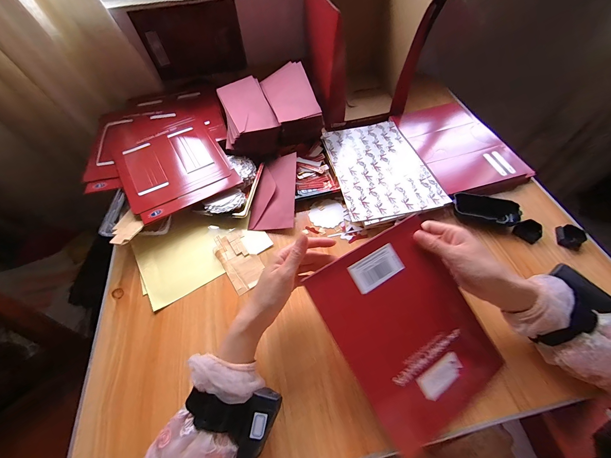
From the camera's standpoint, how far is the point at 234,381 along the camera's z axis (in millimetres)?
296

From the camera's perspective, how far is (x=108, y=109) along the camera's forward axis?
26.90 inches

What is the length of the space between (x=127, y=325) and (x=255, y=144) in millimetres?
400

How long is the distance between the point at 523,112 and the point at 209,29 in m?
1.301

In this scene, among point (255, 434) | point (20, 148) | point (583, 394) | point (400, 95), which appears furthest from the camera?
point (20, 148)

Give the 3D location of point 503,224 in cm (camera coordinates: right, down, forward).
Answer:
(35.7, -0.8, 48.4)

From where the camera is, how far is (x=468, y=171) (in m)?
0.606

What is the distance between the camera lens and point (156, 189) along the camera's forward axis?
0.527 meters

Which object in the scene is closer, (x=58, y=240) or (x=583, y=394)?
(x=583, y=394)

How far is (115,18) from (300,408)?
32.73 inches

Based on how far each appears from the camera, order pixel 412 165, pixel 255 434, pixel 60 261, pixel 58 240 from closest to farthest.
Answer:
1. pixel 255 434
2. pixel 412 165
3. pixel 58 240
4. pixel 60 261

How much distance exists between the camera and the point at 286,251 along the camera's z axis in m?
0.361

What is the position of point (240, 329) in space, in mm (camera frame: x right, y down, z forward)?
(-78, 120, 322)

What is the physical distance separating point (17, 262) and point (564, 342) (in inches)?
58.21

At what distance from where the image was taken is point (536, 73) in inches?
40.18

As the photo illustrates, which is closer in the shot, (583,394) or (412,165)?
(583,394)

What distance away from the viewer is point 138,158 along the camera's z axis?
567mm

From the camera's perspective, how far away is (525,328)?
339 millimetres

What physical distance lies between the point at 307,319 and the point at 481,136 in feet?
1.832

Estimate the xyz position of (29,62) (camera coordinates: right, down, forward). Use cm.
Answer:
(-57.7, -34.9, 56.2)

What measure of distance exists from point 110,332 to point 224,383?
9.93 inches

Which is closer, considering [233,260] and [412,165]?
[233,260]

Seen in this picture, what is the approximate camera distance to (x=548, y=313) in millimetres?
322
